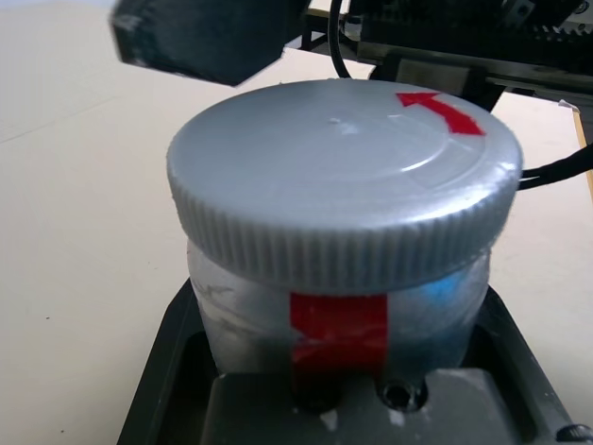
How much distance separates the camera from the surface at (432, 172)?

6.2 cm

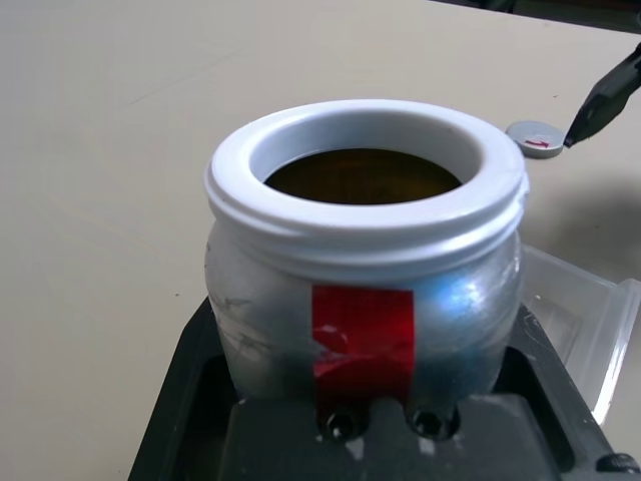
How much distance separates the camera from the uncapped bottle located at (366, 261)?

5.8 cm

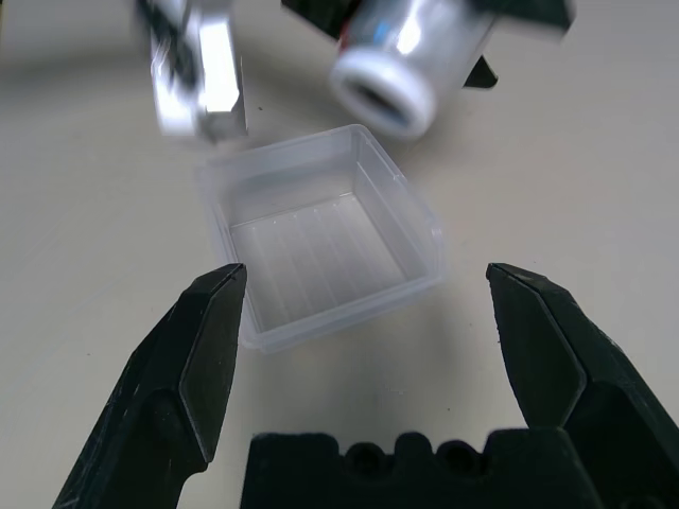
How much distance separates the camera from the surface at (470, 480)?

5.8 cm

